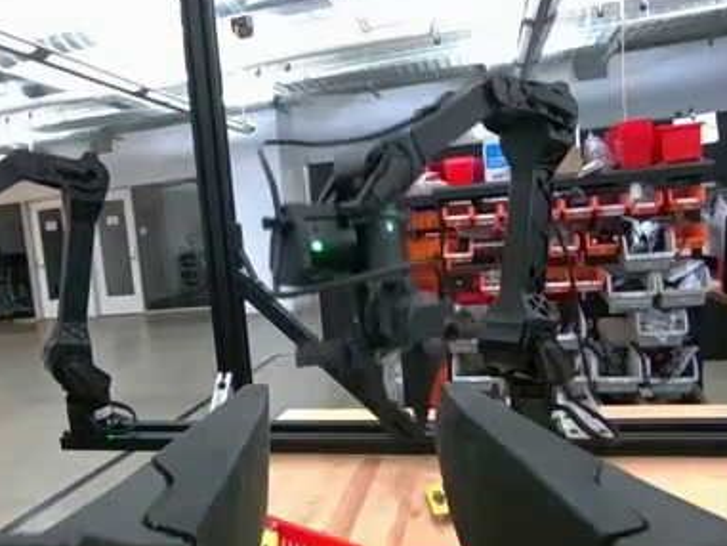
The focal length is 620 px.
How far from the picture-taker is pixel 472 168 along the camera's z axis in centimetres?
242.1

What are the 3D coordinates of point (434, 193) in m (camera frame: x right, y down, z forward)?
(0.267, -0.308, 2.497)

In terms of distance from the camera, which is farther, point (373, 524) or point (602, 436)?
point (602, 436)

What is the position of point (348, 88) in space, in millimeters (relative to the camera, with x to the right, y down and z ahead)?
(-138, -1478, 5086)

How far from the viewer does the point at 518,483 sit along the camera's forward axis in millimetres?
76

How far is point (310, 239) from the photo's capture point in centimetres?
54.5

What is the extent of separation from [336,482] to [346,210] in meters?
0.31

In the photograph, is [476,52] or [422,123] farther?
[476,52]

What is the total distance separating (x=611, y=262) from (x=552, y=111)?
1647 millimetres

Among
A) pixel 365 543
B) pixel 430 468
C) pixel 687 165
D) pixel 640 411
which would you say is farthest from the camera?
pixel 687 165

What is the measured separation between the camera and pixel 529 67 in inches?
190.96

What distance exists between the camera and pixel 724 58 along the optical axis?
455.0 cm

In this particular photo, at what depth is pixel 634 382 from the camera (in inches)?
85.84

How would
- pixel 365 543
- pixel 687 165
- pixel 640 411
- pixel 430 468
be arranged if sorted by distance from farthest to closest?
1. pixel 687 165
2. pixel 640 411
3. pixel 430 468
4. pixel 365 543

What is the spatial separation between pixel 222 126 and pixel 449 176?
5.872ft

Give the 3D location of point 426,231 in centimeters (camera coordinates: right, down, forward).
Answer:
(25.4, -16.9, 265.9)

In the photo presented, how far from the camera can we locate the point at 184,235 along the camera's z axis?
5021 millimetres

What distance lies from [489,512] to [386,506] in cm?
56.5

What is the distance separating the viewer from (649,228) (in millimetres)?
2160

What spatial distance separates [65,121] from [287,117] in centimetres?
182.2

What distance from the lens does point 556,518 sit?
6.9 cm

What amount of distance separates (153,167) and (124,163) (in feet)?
0.81

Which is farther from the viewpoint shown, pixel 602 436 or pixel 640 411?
pixel 640 411
